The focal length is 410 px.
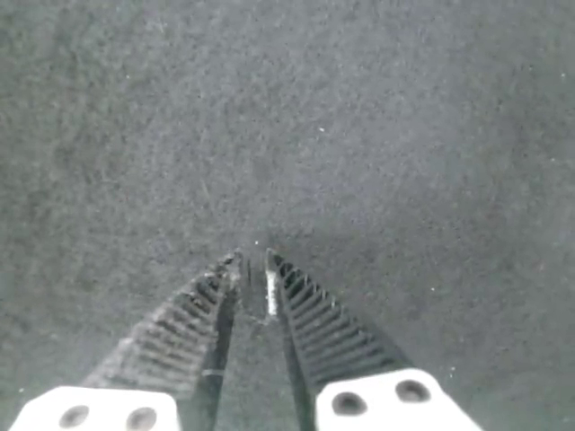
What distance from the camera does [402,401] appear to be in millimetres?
75

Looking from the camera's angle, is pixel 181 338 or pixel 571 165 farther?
pixel 571 165

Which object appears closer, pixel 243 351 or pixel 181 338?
pixel 181 338

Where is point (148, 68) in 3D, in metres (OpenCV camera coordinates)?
(-0.041, -0.043, 0.126)

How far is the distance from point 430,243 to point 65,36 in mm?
134

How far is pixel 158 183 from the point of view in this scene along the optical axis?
131 millimetres

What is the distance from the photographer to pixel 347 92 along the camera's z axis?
0.131 meters

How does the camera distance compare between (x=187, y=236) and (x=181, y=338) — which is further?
(x=187, y=236)

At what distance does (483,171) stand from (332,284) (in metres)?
0.064

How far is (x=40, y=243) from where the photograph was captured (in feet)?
0.429

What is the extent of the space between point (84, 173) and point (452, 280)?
0.128 meters

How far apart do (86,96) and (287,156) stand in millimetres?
64

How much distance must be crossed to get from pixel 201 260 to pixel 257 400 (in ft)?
0.176

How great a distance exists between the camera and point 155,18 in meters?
0.124

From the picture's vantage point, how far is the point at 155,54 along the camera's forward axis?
12.5 cm

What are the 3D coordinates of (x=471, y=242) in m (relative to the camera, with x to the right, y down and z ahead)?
(0.065, 0.011, 0.142)

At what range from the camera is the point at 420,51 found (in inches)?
5.17

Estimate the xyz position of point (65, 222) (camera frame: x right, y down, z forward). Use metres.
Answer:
(-0.069, 0.004, 0.130)

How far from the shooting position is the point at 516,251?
14.4cm

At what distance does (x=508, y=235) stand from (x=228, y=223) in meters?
0.097

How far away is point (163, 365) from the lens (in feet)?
0.275
